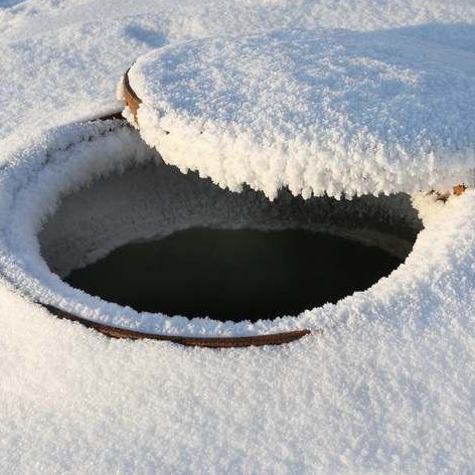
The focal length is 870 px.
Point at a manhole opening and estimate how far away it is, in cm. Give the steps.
Location: (222, 245)
Endpoints: (38, 239), (410, 251)
Size in the image = √((410 − 38)² + (251 − 239)²) = 372 px
Real size ≈ 55.0 cm
Depth = focal length × real size ÷ size in the image = 870 × 55.0 ÷ 372 = 128.6 cm
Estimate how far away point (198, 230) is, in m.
1.314
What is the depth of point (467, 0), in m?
1.450
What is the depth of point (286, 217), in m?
1.307
